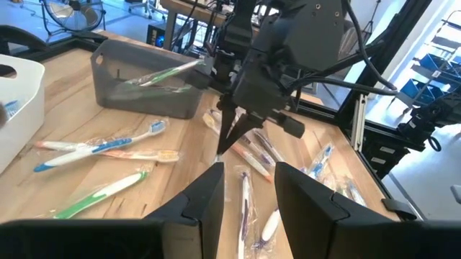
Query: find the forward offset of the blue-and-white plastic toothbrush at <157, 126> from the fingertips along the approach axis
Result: Approx. 26.4 cm.
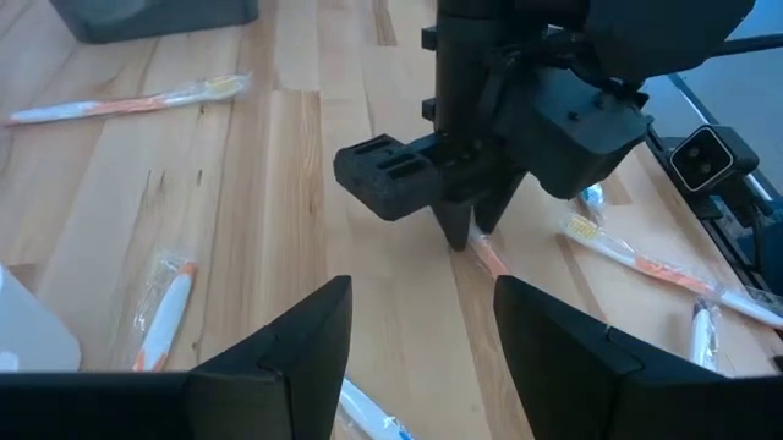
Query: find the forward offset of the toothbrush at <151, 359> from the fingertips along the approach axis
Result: Approx. 8.2 cm.
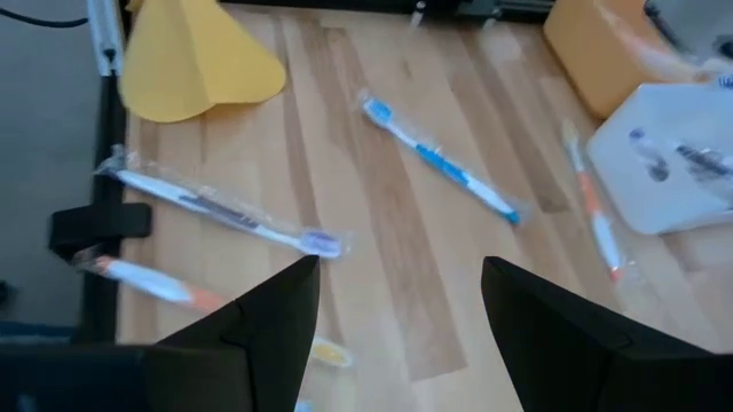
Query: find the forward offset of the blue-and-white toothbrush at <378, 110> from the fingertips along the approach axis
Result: Approx. 27.2 cm.
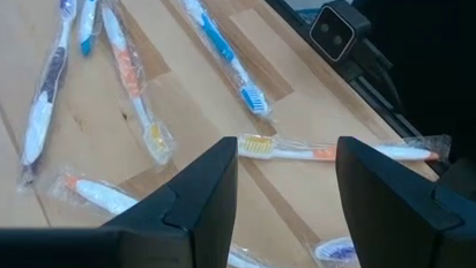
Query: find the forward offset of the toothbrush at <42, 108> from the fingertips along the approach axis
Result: Approx. 16.2 cm.
